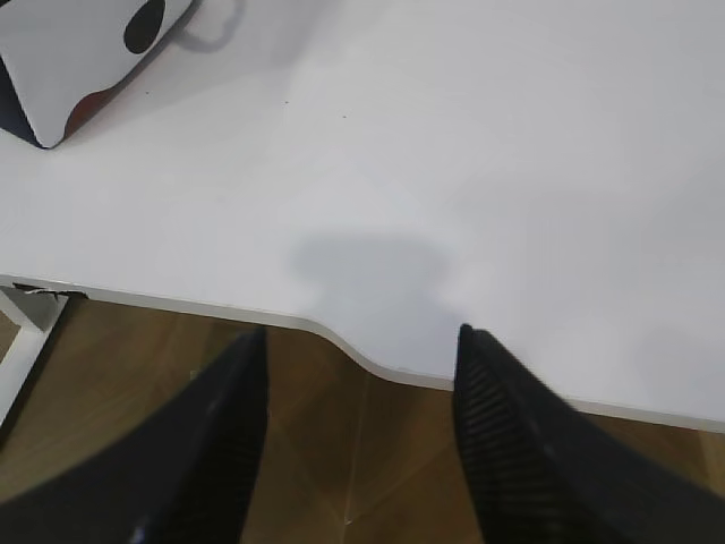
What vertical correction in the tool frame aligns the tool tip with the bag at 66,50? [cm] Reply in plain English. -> Move 4.0 centimeters up.
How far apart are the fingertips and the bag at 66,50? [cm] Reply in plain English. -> 36.0 centimeters.
